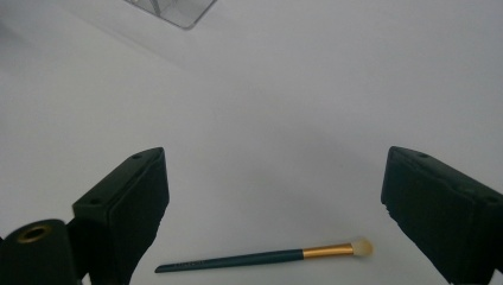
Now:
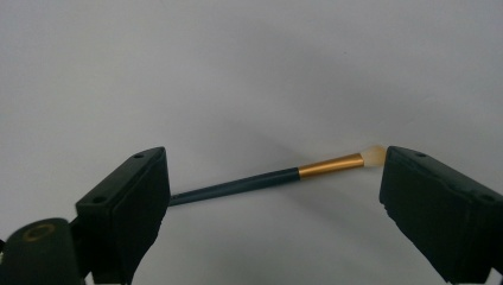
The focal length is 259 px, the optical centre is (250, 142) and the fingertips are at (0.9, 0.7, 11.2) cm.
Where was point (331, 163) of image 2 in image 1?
[327, 248]
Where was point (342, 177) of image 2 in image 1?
[336, 262]
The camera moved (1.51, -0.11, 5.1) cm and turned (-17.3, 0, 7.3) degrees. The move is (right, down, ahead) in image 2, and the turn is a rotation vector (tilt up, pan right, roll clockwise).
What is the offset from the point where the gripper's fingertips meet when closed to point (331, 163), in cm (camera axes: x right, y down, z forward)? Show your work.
Same point in image 1: (327, 248)
Lens distortion: small
With the camera's turn undone = (327, 248) rotated by (17.3, 0, -7.3) degrees = (329, 155)
Parallax in y = 155 - 163 = -8 px, too small to triangulate
Estimated depth ≈ 14.2 cm
Right of the camera = (x - centre x) · depth / focal length = (331 - 250) · 14.2 / 259 = 4.4 cm
Down from the camera = (y - centre y) · depth / focal length = (163 - 142) · 14.2 / 259 = 1.2 cm
Offset = (right, down, depth) - fingertips = (4.4, 1.2, 14.2) - (0.9, 0.7, 11.2) = (3.5, 0.5, 3.0) cm
Between the fingers? no
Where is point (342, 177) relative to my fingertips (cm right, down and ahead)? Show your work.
Same point in image 1: (336, 262)
Lens distortion: small
With the camera's turn undone = (336, 262) rotated by (17.3, 0, -7.3) degrees = (338, 166)
Parallax in y = 166 - 177 = -11 px
Pixels from centre = 166 - 142 = 24 px
Depth = (focal length · move down - pixels from centre · move ahead) / parallax = (259 · (-0.11) - 24 · 5.1) / (-11) = (-28.49 - 122.4) / (-11) = -150.89 / (-11) = 13.7 cm
Right of the camera = (x - centre x) · depth / focal length = (342 - 250) · 13.7 / 259 = 4.9 cm
Down from the camera = (y - centre y) · depth / focal length = (177 - 142) · 13.7 / 259 = 1.9 cm
Offset = (right, down, depth) - fingertips = (4.9, 1.9, 13.7) - (0.9, 0.7, 11.2) = (4.0, 1.2, 2.5) cm
Between the fingers? no
